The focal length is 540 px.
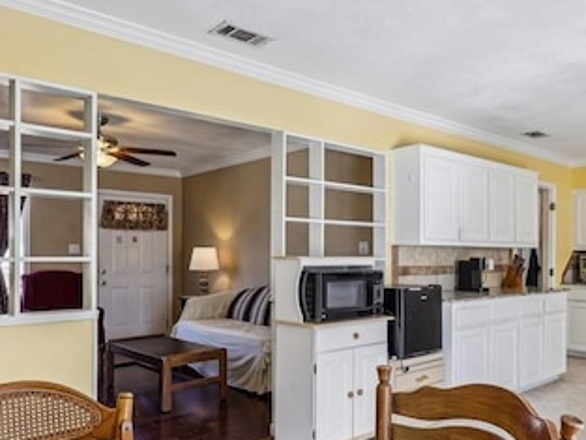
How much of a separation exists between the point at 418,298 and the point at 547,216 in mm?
3222

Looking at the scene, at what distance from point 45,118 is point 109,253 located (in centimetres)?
266

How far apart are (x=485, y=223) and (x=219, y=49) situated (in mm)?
2744

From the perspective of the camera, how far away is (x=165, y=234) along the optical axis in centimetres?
815

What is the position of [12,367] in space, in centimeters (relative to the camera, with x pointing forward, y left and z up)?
(269, 125, -68)

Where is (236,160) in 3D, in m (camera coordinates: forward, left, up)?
(7.09, 0.65, 0.73)

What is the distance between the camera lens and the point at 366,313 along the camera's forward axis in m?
3.57

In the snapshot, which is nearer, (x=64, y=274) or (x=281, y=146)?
(x=281, y=146)

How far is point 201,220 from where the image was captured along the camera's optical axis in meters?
7.82

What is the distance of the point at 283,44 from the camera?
3.17 m

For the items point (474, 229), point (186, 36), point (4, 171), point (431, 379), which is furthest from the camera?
point (4, 171)

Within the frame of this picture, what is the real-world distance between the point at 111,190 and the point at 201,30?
5.02 metres

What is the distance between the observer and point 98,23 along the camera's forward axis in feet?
9.77

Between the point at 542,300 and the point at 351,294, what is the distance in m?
2.37

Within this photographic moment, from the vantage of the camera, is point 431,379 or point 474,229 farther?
point 474,229

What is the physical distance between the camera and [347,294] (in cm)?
350

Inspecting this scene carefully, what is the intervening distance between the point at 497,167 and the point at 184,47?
2977 millimetres

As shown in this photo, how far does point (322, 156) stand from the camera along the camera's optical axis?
3890mm

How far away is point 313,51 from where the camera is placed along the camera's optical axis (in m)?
3.25

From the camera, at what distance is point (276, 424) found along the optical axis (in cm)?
358

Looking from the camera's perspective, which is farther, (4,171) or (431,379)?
(4,171)

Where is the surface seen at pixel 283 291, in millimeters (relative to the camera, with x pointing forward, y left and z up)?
(3568, 39, -469)

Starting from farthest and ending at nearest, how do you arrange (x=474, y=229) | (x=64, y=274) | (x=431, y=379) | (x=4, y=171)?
1. (x=4, y=171)
2. (x=64, y=274)
3. (x=474, y=229)
4. (x=431, y=379)
